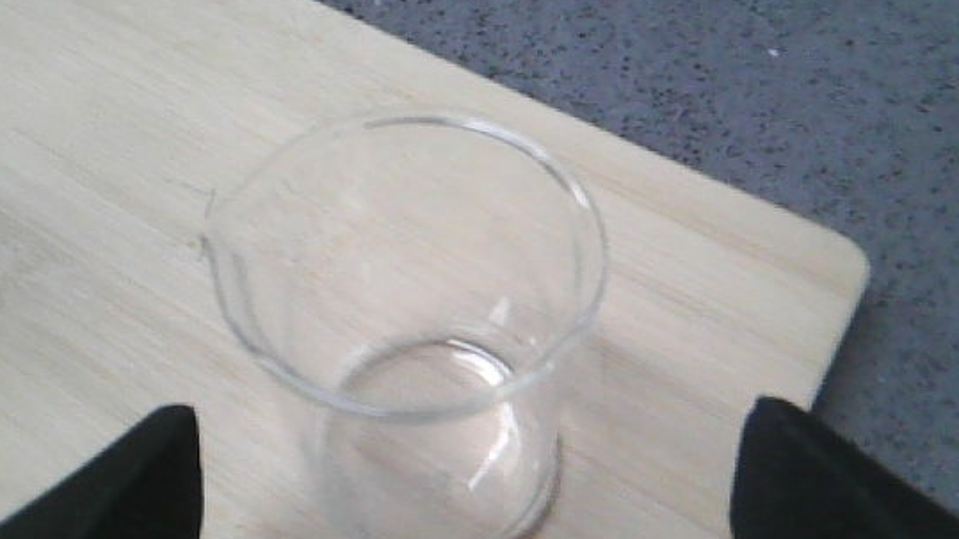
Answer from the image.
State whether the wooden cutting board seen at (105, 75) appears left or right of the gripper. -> Left, judging by the image.
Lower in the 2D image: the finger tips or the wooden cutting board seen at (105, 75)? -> The finger tips are lower in the 2D image.
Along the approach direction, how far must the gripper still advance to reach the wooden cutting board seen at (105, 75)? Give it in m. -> Still 0.121 meters.
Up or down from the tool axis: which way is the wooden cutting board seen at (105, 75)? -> Move up.
